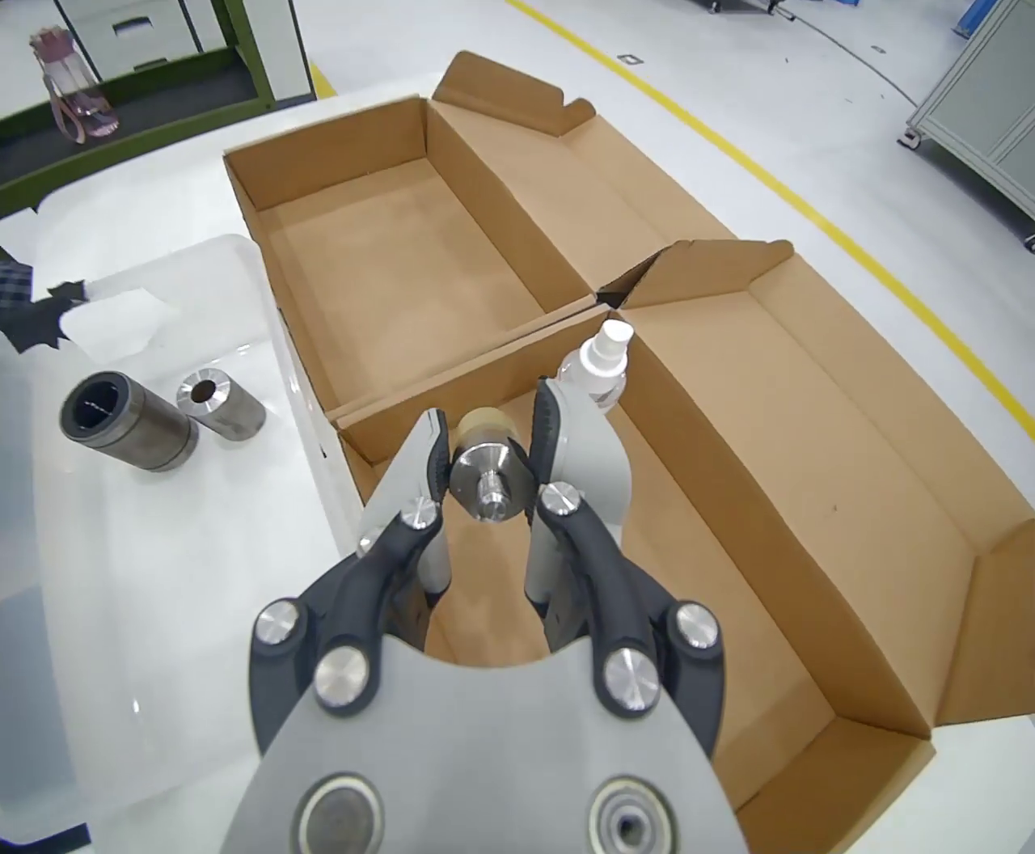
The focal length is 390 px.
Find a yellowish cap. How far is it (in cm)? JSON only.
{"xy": [484, 463], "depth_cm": 10.6}
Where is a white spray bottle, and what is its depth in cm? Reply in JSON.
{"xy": [600, 367], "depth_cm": 20.1}
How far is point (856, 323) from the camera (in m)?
0.346
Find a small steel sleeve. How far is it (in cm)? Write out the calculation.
Location: (222, 400)
Edge pixels: (207, 427), (236, 382)
Size in pixels = sqrt((236 - 207)^2 + (427 - 382)^2) = 54 px
Real size ≈ 3.8 cm
Distance = focal length * real size / size in pixels = 390 * 3.8 / 54 = 27.4 cm
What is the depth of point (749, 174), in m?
1.546
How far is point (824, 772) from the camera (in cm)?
20.0
